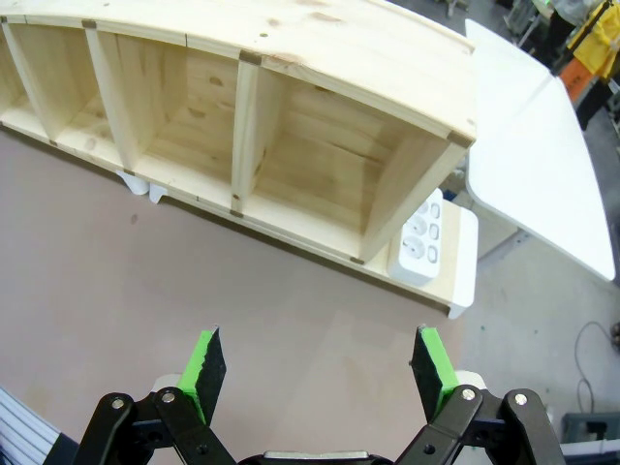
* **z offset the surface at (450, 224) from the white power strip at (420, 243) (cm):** 8.1
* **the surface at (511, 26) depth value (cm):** 397.7
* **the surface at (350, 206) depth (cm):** 53.7
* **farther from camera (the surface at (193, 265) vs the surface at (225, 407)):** surface at (193, 265)
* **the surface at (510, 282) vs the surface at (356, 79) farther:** surface at (510, 282)
